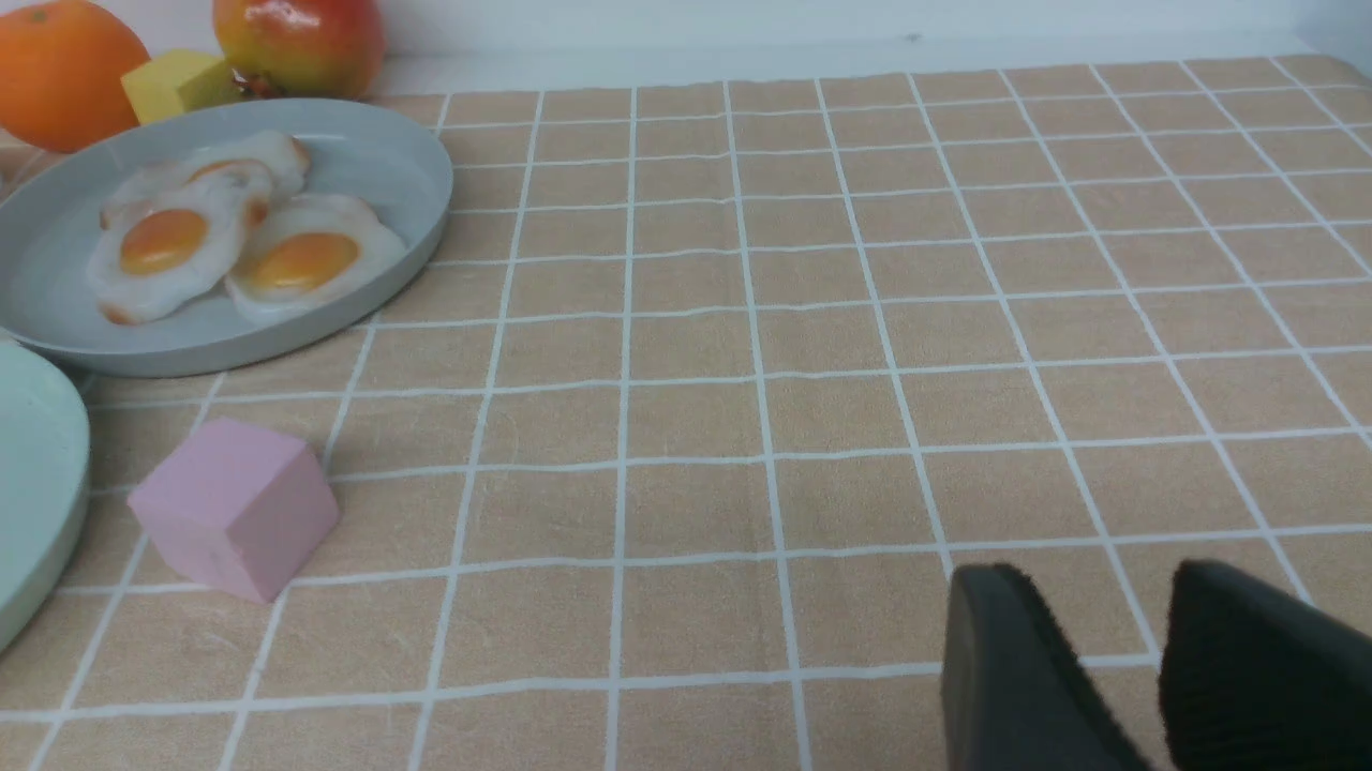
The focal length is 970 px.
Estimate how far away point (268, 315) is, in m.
0.367
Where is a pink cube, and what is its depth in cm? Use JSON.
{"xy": [236, 507], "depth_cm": 25.9}
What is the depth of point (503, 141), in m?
0.474
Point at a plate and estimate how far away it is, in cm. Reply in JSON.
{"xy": [383, 162], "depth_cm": 45.2}
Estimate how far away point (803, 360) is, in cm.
35.1
